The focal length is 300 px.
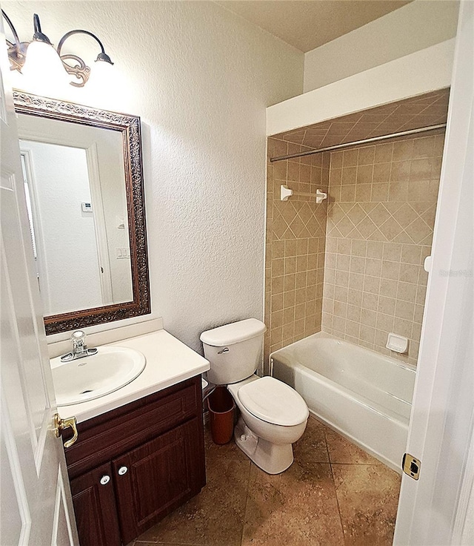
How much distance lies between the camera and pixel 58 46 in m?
1.21

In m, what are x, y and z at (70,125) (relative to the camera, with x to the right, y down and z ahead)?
(-0.75, -0.67, 1.37)

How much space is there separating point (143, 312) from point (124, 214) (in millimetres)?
548

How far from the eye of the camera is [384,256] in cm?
236

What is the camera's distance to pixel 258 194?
2113 mm

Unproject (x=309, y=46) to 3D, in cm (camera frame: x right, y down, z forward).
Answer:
(52, -161, 215)

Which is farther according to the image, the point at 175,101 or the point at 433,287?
the point at 175,101

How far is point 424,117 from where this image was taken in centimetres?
164

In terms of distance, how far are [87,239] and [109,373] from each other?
26.2 inches

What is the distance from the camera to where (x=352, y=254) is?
256cm

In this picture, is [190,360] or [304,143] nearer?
[190,360]

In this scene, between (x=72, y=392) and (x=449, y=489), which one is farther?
(x=72, y=392)

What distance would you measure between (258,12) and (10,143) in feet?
5.90

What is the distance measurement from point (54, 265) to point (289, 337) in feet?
6.02

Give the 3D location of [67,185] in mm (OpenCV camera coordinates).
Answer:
(-782, -404, 1393)

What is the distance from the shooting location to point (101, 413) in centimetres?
115

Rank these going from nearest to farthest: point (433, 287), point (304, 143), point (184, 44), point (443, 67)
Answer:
point (433, 287) < point (443, 67) < point (184, 44) < point (304, 143)

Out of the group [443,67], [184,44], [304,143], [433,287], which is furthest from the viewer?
[304,143]

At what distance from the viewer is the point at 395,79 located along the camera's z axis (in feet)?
4.62

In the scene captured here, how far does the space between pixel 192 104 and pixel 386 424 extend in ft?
7.17

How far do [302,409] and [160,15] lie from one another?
2.21 meters

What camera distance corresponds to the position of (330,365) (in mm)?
2674

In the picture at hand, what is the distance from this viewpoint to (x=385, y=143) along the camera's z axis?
87.1 inches
